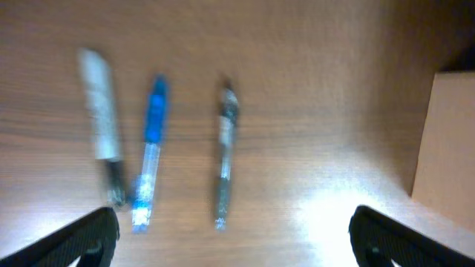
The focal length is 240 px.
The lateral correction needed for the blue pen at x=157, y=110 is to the left.
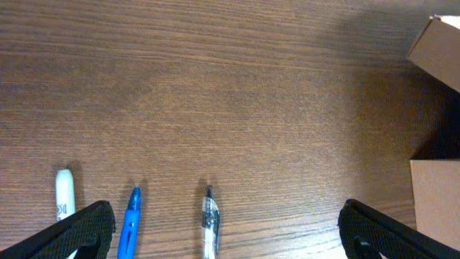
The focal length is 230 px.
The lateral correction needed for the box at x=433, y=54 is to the right.
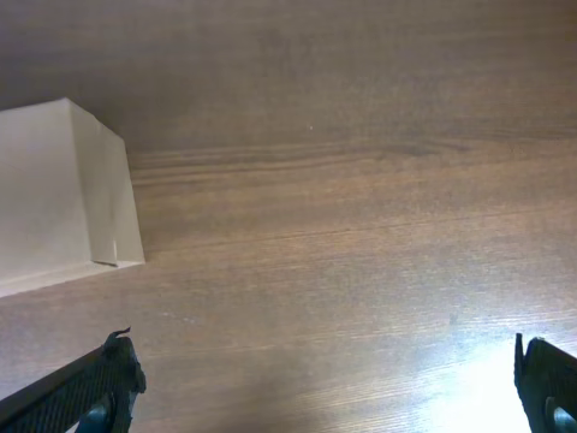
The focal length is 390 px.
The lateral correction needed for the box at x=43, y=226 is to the left.
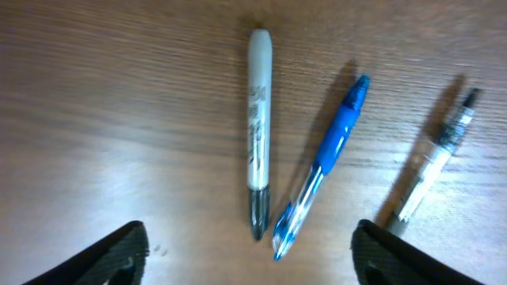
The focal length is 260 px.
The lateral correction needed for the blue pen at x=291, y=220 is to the right.
